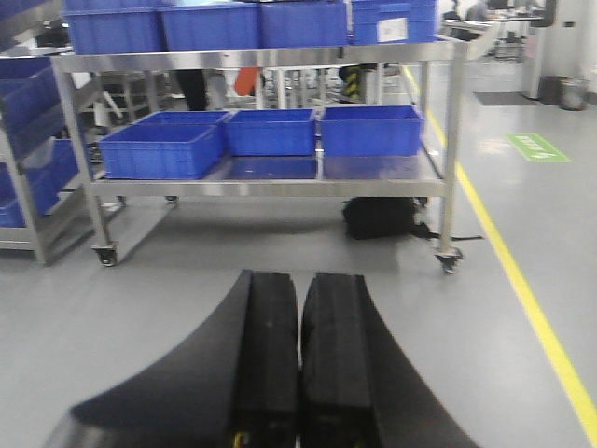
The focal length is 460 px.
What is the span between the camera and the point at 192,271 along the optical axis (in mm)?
2015

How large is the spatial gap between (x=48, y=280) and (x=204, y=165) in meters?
0.836

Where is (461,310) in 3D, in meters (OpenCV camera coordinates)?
(0.629, 0.387, 1.686)

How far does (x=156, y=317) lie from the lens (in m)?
1.717

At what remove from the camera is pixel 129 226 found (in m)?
2.445

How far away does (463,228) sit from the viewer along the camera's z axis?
225.9cm

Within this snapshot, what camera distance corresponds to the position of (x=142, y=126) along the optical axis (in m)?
2.126

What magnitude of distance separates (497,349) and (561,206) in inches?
53.26

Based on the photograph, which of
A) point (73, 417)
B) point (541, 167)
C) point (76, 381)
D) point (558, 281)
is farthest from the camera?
point (541, 167)

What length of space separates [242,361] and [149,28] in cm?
179.4

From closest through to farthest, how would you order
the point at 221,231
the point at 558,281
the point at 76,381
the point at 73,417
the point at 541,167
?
the point at 73,417 < the point at 76,381 < the point at 558,281 < the point at 221,231 < the point at 541,167

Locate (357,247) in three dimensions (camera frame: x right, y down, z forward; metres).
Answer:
(0.321, 0.203, 2.131)

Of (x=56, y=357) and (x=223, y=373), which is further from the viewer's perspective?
(x=56, y=357)

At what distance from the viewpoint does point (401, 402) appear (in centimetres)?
7.1

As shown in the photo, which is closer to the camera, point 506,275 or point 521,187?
point 506,275

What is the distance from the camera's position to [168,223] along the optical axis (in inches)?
97.14

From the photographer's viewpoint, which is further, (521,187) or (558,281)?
(521,187)

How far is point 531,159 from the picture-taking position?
3.279 m

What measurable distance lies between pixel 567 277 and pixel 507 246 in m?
0.283

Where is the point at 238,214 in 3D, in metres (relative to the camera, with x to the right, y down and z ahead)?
(-0.273, 0.056, 2.522)

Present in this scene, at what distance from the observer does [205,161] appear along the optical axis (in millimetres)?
1917

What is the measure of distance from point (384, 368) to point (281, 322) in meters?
0.023

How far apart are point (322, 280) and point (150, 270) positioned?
6.701 feet
